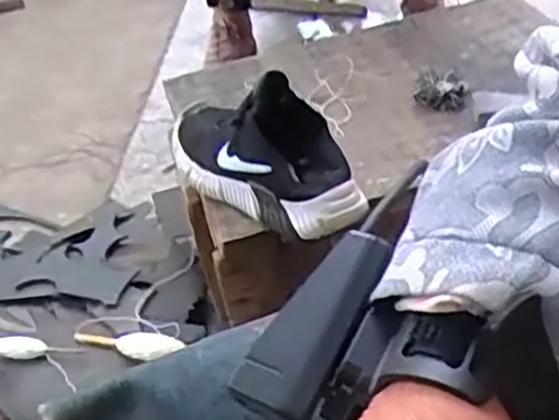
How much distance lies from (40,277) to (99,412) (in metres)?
0.63

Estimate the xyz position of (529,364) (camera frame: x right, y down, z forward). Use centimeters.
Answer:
(7.2, 4.5, 22.1)

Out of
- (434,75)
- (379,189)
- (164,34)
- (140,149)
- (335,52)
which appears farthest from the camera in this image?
(164,34)

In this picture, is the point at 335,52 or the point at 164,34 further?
the point at 164,34

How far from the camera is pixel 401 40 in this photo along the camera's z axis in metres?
0.93

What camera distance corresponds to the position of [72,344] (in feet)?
3.05

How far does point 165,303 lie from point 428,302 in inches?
29.83

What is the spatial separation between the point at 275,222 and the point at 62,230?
52.8cm

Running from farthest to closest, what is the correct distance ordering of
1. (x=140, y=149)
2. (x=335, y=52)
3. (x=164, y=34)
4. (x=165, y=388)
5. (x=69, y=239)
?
(x=164, y=34)
(x=140, y=149)
(x=69, y=239)
(x=335, y=52)
(x=165, y=388)

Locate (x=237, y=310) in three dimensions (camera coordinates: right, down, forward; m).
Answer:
(-0.044, 0.104, 0.806)

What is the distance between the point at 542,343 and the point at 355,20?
127.7cm

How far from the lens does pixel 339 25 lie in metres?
1.41

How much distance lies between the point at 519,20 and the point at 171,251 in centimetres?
54.2

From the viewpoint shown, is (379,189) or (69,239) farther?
(69,239)

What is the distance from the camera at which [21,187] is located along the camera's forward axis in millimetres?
1262

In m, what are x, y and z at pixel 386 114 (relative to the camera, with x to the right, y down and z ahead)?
(0.119, -0.107, 0.863)

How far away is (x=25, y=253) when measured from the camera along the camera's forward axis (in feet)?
3.55

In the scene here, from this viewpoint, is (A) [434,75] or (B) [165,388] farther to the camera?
(A) [434,75]

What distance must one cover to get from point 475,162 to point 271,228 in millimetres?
475

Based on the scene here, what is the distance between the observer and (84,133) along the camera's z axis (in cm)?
132.7

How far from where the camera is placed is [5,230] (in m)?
1.14

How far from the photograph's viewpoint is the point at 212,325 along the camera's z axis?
927 mm

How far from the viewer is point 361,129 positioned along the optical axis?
2.773 feet
